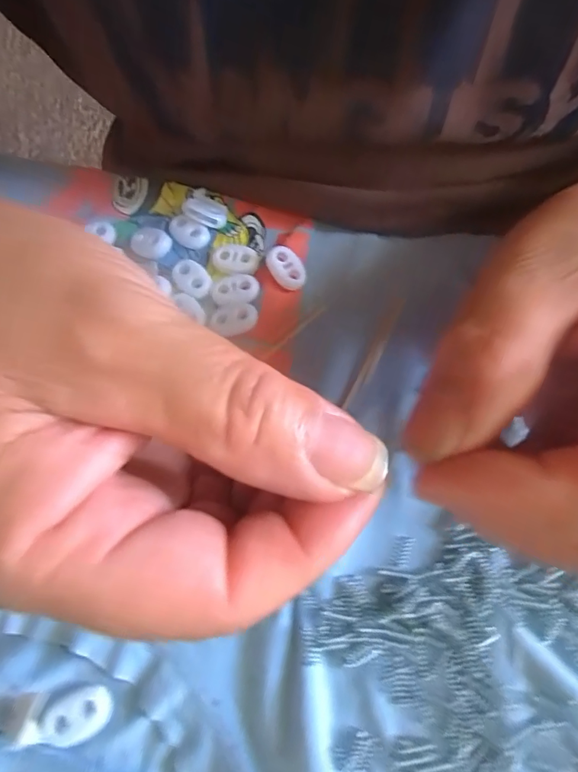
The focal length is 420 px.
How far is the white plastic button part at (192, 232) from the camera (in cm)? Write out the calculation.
Opposite edges: (169, 224), (208, 243)
True span: about 2.2 cm
Span in the image = sqrt((208 - 169)^2 + (243 - 224)^2) = 43 px
Depth = focal length * true span / span in the image = 420 * 2.2 / 43 = 21.5 cm
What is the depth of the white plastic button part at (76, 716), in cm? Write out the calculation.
Opposite edges: (40, 716), (111, 716)
True span: about 2.5 cm
Span in the image = 111 - 40 = 71 px
Depth = focal length * true span / span in the image = 420 * 2.5 / 71 = 14.8 cm
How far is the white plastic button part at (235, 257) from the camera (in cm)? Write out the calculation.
Opposite edges: (211, 259), (260, 259)
True span: about 2.4 cm
Span in the image = 260 - 211 = 49 px
Depth = focal length * true span / span in the image = 420 * 2.4 / 49 = 20.6 cm
